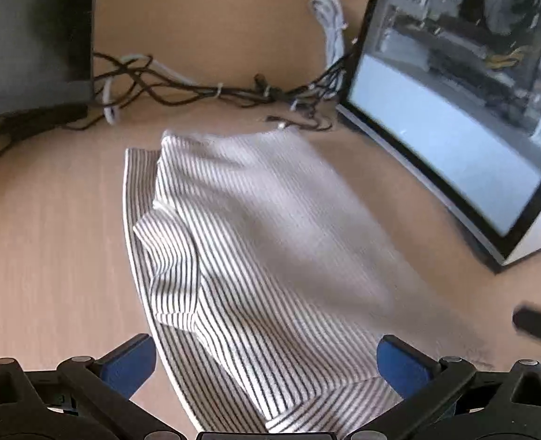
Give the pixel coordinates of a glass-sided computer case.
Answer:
(475,98)

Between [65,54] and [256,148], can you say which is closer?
[65,54]

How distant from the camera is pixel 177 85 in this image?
447mm

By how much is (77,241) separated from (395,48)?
43.2 centimetres

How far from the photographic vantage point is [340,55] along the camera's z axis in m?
0.514

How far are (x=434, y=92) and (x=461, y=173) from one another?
103mm

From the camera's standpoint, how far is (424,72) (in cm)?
37.4

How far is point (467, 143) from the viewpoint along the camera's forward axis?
33.4 centimetres

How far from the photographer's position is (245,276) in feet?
0.699

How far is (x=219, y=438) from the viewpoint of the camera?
0.186ft

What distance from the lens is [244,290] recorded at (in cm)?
20.4

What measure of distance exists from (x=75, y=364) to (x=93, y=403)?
22 millimetres

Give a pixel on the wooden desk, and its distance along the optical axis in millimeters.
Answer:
(20, 281), 205 millimeters

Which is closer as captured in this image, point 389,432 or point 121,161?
point 389,432

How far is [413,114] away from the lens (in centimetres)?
40.3

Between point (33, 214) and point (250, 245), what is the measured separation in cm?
19.6

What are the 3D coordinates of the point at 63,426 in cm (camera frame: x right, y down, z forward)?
(-4.2, 4.1, 5.3)

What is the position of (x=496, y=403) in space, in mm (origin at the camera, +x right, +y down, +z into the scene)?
(53, 40, 60)

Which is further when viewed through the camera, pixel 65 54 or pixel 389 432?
pixel 65 54

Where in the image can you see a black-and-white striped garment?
(245, 248)
